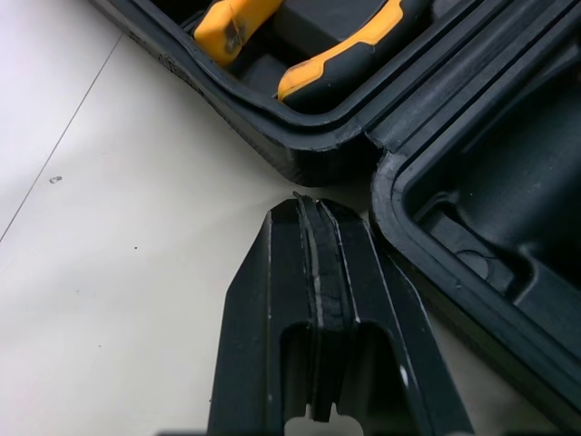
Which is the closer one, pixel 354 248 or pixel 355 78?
pixel 354 248

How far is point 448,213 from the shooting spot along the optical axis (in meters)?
0.09

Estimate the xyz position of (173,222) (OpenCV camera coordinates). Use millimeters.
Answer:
(-35, 1, 107)

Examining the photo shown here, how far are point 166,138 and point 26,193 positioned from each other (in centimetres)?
5.4

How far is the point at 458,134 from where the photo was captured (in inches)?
3.12

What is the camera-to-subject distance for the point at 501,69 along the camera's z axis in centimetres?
8.4

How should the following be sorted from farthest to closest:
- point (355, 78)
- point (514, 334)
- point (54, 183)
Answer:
point (54, 183) > point (355, 78) > point (514, 334)

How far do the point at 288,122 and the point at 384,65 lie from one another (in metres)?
0.03

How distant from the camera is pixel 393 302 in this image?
0.06 metres

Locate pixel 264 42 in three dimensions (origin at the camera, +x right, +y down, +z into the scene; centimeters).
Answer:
(-0.9, -6.1, 12.3)

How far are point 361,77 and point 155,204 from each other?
7.1cm

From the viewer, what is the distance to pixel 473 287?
66 millimetres

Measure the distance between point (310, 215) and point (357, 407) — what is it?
0.04 meters

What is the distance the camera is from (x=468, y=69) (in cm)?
8.5

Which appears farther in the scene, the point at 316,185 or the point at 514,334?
the point at 316,185

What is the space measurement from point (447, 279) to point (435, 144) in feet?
0.10

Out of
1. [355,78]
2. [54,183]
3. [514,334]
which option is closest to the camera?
[514,334]

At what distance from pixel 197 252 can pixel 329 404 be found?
5.6 cm

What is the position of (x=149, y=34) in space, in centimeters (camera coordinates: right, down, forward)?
(-4.2, -5.4, 10.5)

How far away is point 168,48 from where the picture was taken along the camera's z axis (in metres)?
0.10

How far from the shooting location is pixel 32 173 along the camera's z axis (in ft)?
0.41

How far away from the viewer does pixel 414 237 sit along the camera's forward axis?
70 millimetres
